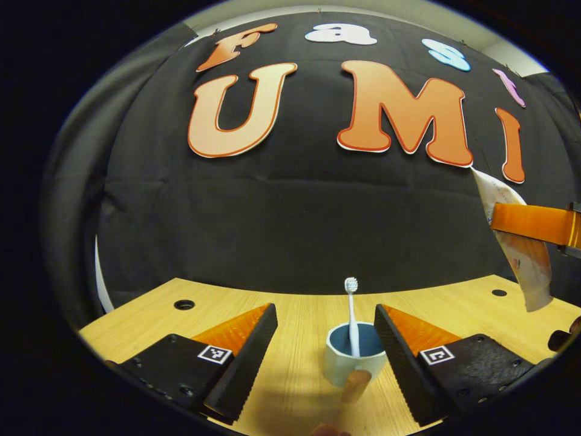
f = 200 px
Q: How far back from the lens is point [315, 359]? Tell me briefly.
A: About 23.8 cm.
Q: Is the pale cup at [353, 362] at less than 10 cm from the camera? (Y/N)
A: N
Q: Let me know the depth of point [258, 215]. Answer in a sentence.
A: The camera is 46.7 cm from point [258, 215].
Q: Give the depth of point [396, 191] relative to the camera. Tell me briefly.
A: Roughly 41.2 cm.
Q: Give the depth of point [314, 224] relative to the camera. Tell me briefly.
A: Looks like 45.2 cm.
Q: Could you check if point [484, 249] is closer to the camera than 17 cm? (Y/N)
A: N
